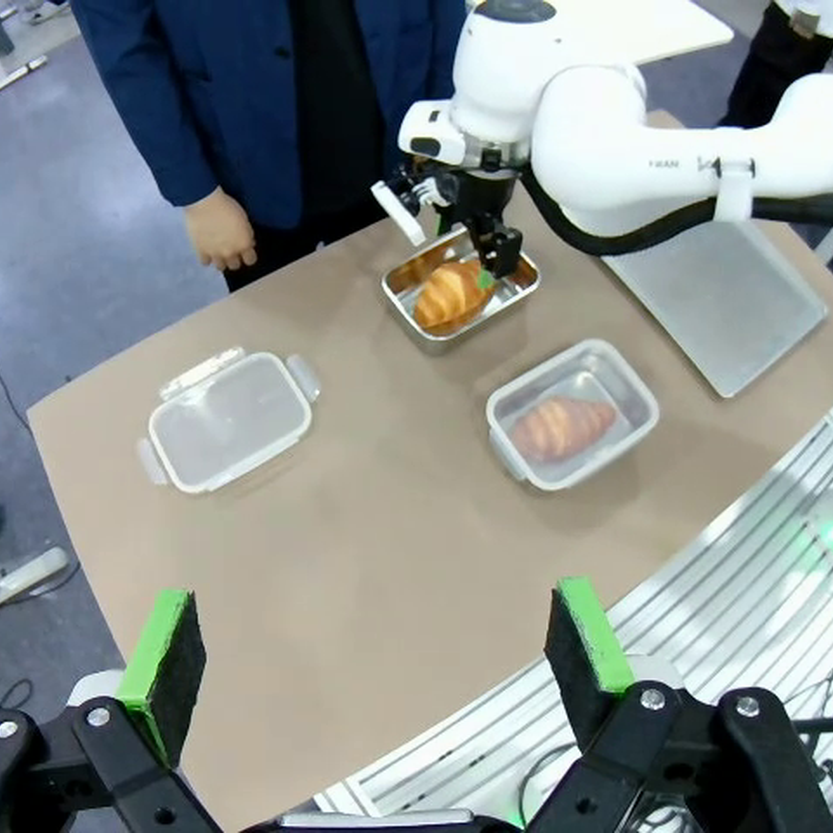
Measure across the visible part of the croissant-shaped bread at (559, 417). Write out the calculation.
Actual size ≈ 7.4 cm
Opposite edges: (550, 398), (577, 452)
Apparent size = √((577 - 550)² + (452 - 398)²) = 60 px
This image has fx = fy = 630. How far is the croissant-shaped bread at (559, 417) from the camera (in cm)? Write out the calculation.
Depth = focal length × actual size / apparent size = 630 × 7.4 / 60 = 77.7 cm
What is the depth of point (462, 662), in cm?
64.3
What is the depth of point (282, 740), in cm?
61.1
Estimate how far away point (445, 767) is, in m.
0.72
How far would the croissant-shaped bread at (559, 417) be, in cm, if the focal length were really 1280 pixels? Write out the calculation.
Depth = focal length × actual size / apparent size = 1280 × 7.4 / 60 = 157.9 cm
